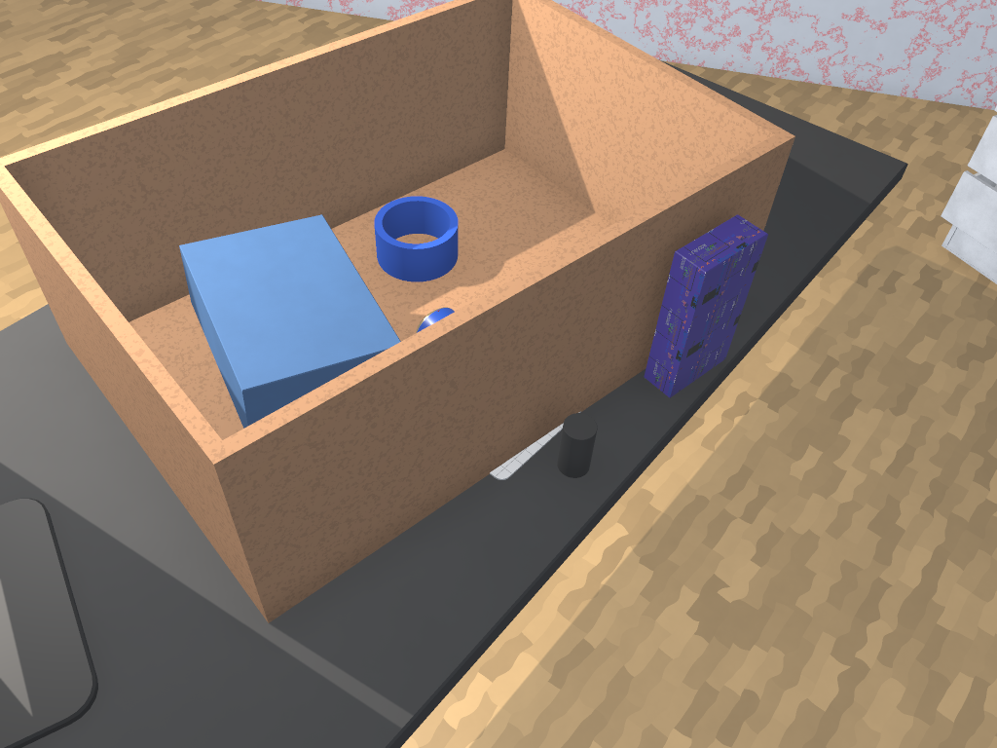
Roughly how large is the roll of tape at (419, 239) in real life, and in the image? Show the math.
True size ≈ 9.0 cm
Edges: (376, 239), (458, 239)
Size in the image = 458 − 376 = 82 px
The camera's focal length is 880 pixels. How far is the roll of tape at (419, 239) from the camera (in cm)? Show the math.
Distance = focal length × true size ÷ size in the image = 880 × 9.0 ÷ 82 = 96.6 cm
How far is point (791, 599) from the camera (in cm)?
171.4
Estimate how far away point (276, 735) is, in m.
0.656
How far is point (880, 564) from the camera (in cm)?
177.4
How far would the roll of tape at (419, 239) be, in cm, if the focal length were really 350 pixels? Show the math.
Distance = focal length × true size ÷ size in the image = 350 × 9.0 ÷ 82 = 38.4 cm
